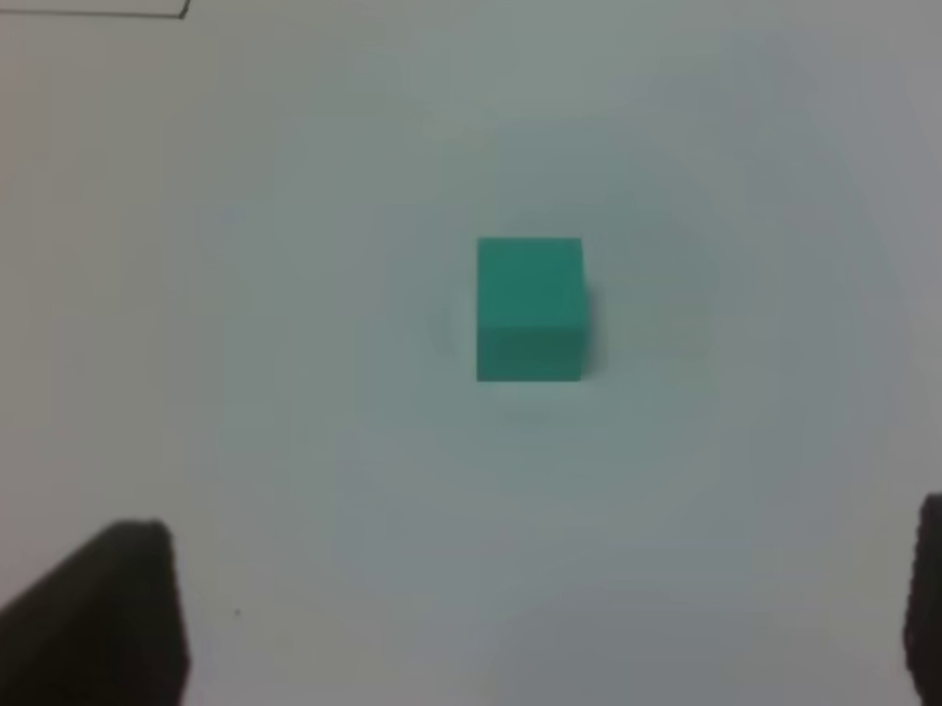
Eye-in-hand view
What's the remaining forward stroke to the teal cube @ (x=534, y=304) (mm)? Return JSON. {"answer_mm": 255}
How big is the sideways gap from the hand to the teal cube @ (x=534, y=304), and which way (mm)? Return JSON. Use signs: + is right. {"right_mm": 18}
